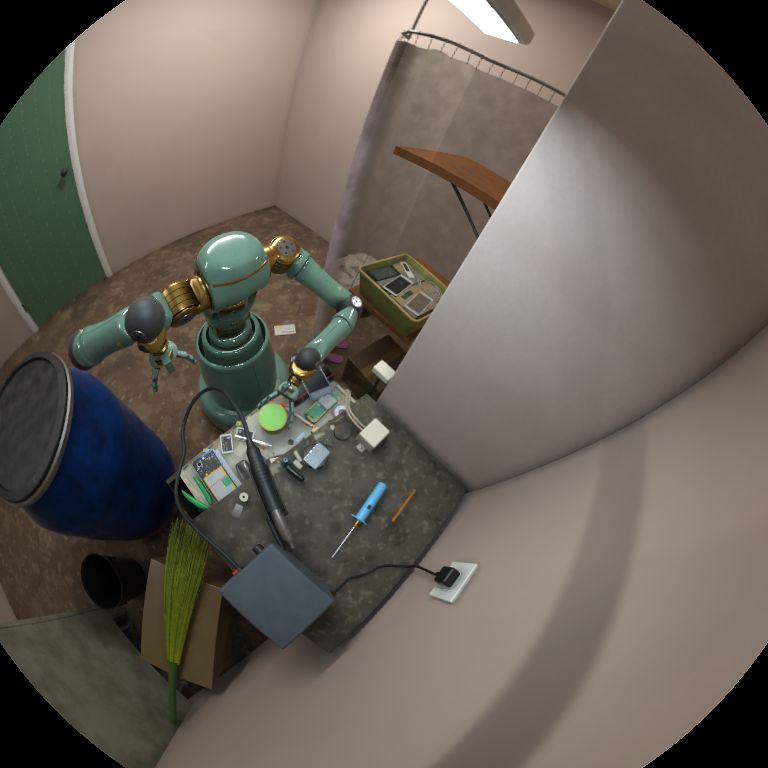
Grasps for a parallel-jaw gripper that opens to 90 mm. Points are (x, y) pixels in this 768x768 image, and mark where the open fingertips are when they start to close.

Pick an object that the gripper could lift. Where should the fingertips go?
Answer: [[281, 456], [303, 485]]

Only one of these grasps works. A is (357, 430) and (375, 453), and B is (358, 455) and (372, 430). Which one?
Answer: A

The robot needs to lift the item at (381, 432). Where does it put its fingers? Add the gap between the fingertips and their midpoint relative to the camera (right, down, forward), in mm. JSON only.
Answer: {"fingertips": [[359, 428], [379, 448]], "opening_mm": 70, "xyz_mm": [-35, 135, 682]}

